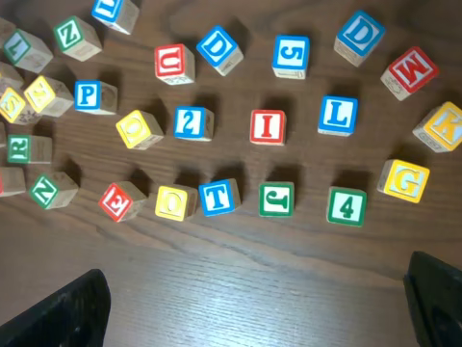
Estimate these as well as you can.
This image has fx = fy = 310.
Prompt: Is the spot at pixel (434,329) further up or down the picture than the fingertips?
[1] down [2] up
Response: 1

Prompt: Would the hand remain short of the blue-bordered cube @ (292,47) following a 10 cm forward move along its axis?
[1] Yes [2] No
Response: 1

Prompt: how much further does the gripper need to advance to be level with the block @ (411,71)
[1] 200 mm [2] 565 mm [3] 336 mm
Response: 1

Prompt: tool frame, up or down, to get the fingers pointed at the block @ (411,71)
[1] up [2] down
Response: 1

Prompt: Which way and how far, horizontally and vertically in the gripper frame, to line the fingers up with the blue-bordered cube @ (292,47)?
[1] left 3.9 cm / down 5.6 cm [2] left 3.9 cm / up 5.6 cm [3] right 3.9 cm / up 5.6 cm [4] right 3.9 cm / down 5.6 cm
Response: 3

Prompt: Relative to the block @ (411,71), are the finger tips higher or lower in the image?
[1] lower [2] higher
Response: 1

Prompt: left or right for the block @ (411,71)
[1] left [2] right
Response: 2

